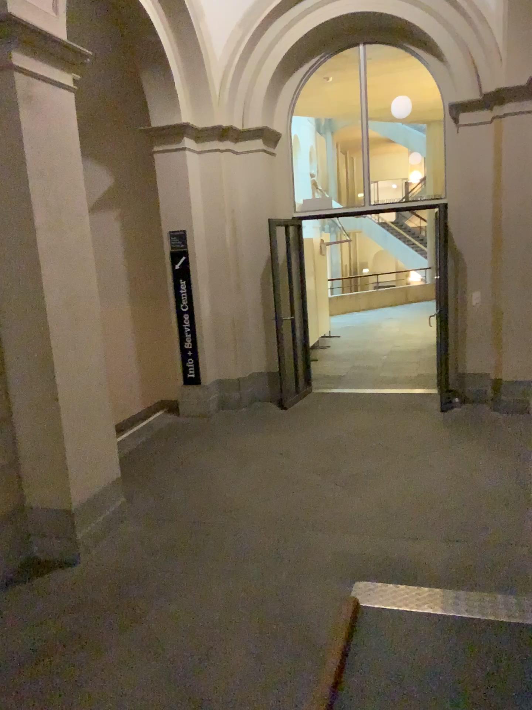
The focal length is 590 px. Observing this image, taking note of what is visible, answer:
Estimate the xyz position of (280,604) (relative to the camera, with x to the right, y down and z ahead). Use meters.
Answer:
(0.07, 1.31, 3.06)

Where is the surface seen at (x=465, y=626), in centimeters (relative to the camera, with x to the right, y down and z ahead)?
(92, 127, 273)

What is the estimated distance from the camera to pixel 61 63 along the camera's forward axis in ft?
11.6

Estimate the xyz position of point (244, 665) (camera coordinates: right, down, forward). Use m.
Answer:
(-0.10, 1.40, 2.64)

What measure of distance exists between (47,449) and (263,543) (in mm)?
1466

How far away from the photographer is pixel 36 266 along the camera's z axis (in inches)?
135

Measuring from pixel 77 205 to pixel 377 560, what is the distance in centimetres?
279

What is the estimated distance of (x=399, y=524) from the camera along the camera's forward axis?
381 centimetres

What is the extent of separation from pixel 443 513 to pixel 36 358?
9.14 ft

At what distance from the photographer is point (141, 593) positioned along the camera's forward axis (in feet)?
10.6

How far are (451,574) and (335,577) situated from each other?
632 millimetres

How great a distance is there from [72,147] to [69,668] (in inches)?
112

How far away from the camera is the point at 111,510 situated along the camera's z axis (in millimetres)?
4145

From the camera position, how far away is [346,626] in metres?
2.57

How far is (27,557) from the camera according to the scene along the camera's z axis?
142 inches

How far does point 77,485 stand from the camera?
12.1 feet

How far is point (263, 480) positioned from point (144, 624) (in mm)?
1837

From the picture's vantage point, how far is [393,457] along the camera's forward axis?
4.93 metres
